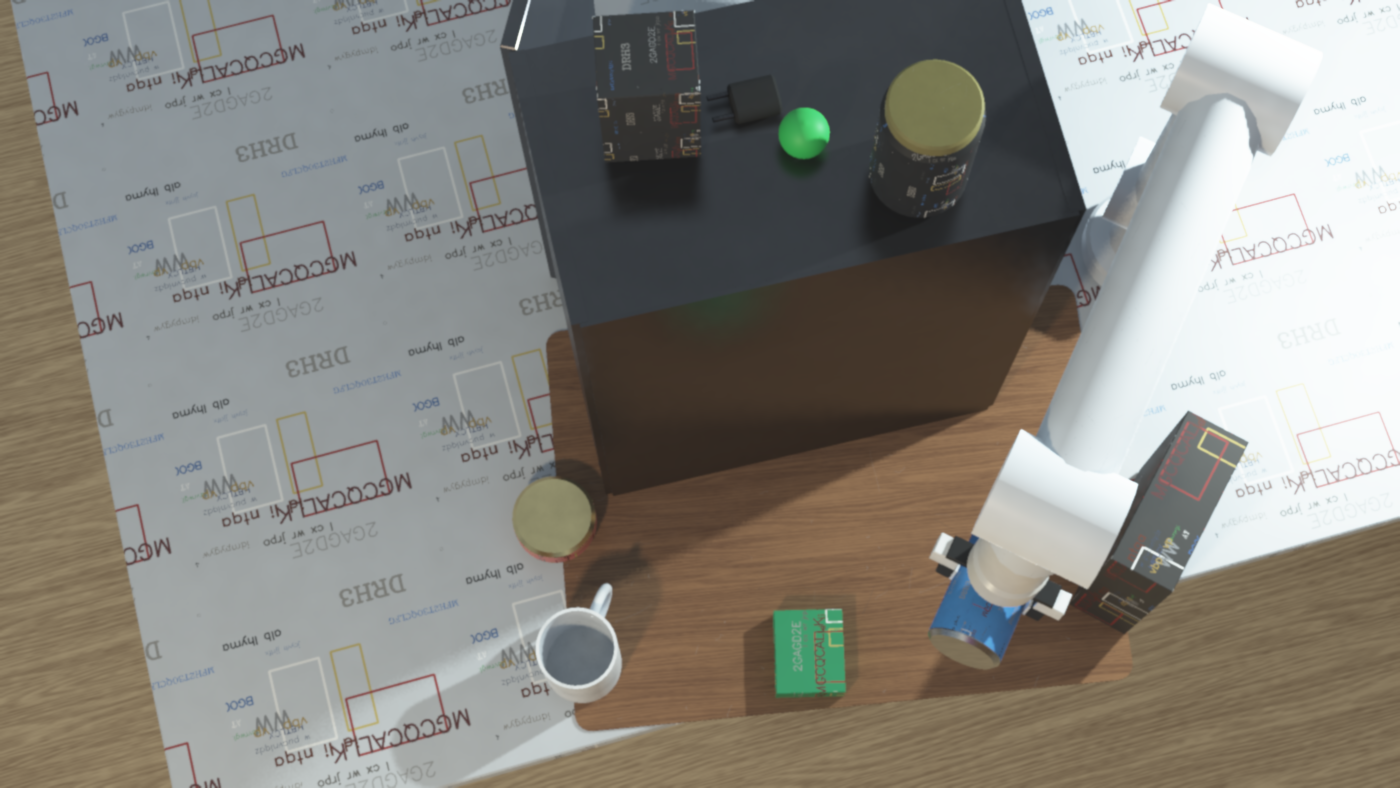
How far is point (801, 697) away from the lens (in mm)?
2073

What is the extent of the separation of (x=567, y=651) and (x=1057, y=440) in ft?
2.32

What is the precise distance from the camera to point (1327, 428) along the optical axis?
84.75 inches

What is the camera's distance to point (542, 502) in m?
2.10

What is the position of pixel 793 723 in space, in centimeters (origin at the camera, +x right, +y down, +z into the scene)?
(13.5, 47.5, 296.2)

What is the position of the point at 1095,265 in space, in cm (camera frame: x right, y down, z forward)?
(41.8, -13.6, 217.1)

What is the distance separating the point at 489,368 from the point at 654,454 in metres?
0.26

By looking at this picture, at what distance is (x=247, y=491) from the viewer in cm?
213.9

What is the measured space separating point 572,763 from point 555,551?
94.3cm

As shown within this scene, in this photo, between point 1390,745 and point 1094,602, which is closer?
point 1094,602

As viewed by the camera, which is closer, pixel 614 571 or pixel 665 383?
pixel 665 383

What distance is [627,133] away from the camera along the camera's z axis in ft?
5.19

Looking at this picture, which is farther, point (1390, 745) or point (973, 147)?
point (1390, 745)

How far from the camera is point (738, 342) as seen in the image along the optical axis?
1.73 m

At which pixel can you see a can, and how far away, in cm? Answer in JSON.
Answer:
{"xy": [554, 519], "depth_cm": 209.0}

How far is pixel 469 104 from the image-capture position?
2.26 meters

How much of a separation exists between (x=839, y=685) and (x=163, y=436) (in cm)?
75.1

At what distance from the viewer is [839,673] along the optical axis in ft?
6.73
